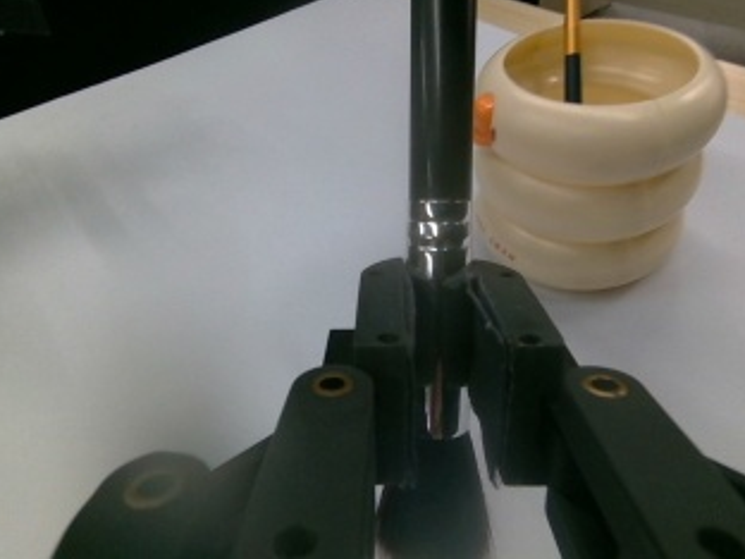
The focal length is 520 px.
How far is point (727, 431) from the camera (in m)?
0.200
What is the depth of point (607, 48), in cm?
24.3
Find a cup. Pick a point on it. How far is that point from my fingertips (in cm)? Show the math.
Where the fingertips would meet: at (431, 300), depth ≈ 11.2 cm
Cup: at (586, 166), depth ≈ 19.7 cm
Forward = object depth - fingertip depth = 19.7 - 11.2 = 8.5 cm
Right of the fingertips ≈ 6.6 cm
Down from the fingertips ≈ -4.6 cm
Straight-line distance = √(forward² + right² + down²) = √(8.5² + 6.6² + (-4.6)²) = 11.7 cm
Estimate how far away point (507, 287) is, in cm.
8.6
